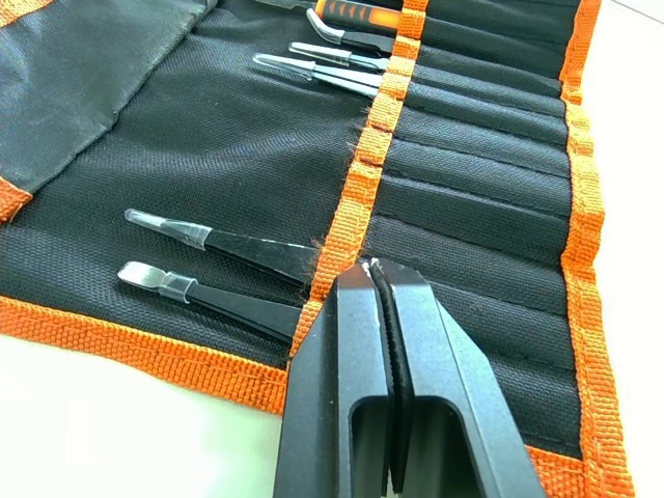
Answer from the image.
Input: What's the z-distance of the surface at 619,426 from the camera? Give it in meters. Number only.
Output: 0.089
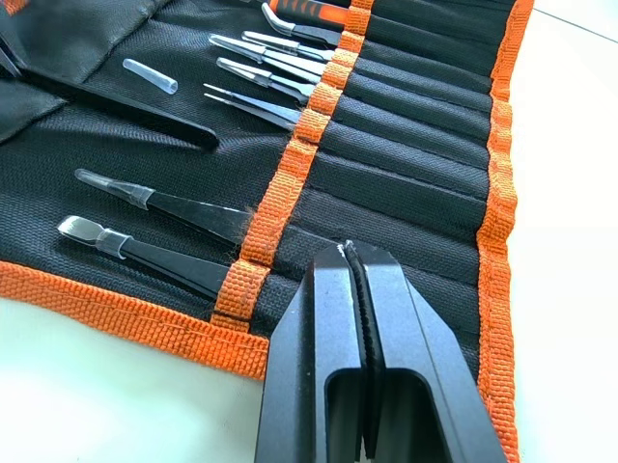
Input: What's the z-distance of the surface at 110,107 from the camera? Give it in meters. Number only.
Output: 0.126
